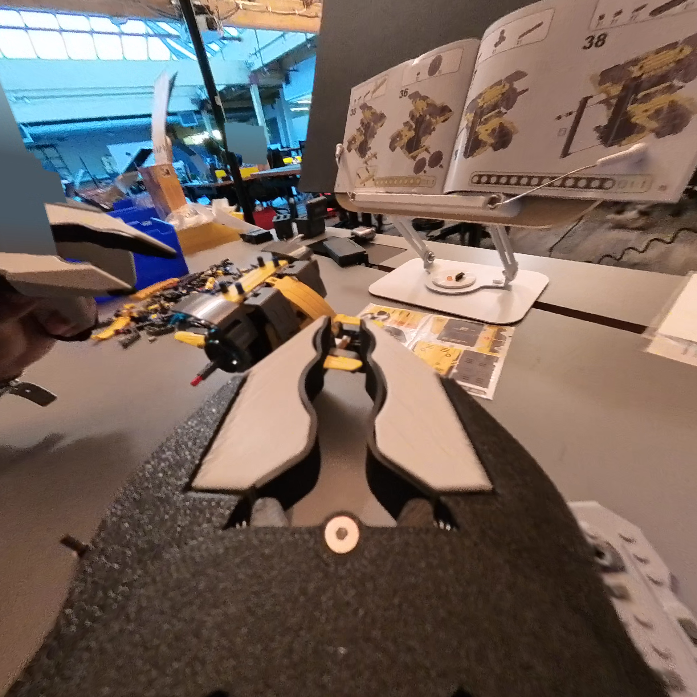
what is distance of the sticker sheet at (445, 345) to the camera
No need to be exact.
Around 33 centimeters
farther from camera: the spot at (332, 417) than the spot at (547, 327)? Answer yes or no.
No
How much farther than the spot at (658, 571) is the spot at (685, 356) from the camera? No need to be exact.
Around 14 centimeters
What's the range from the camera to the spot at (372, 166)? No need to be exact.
Around 37 centimeters
